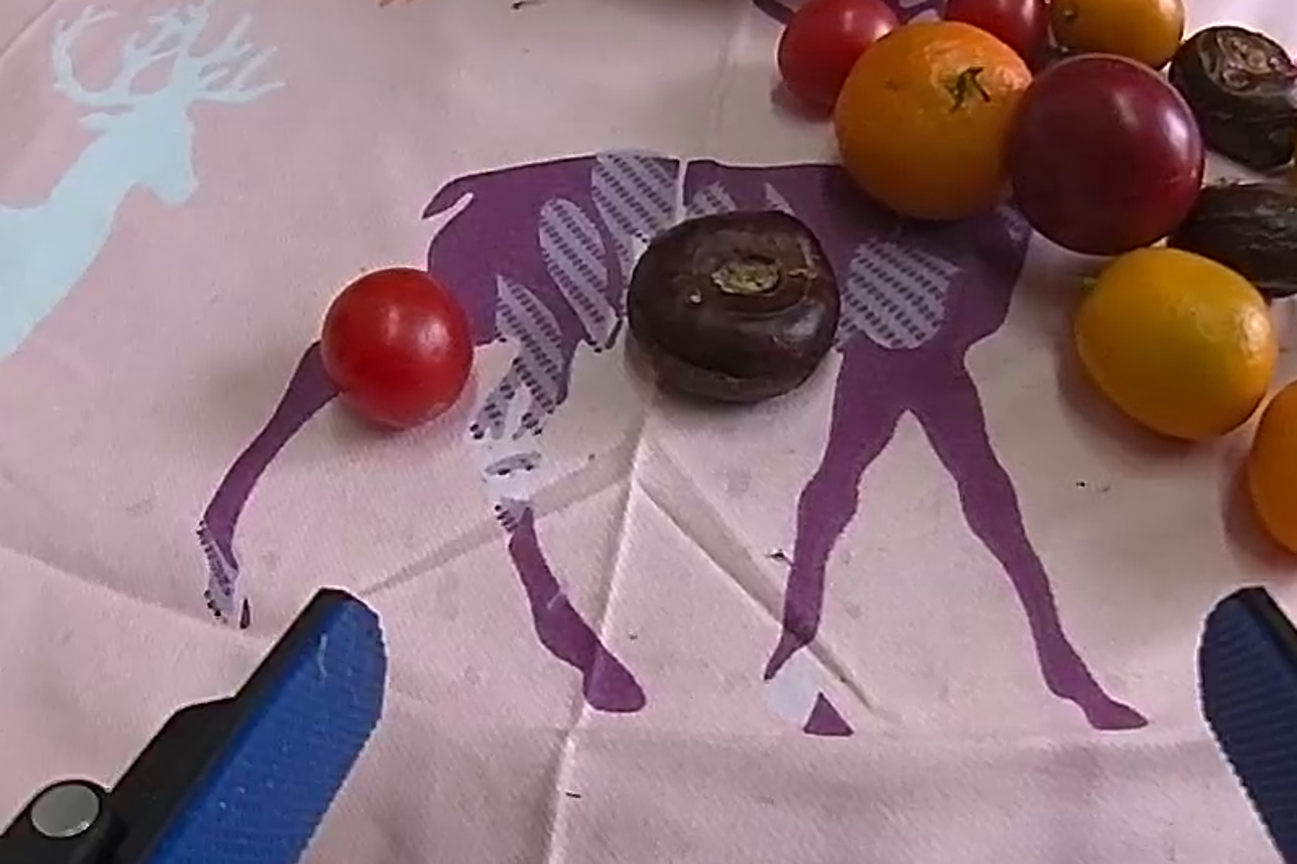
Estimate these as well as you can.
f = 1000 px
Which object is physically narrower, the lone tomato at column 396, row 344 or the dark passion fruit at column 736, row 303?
the lone tomato
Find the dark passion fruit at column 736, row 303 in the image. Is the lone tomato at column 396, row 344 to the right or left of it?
left
